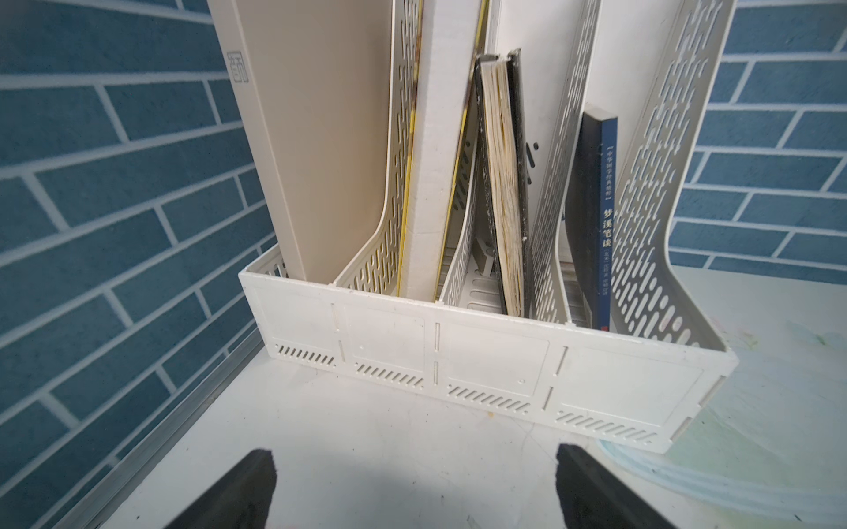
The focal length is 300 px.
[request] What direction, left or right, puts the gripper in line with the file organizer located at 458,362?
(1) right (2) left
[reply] 1
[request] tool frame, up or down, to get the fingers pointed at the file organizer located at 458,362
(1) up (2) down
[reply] 2
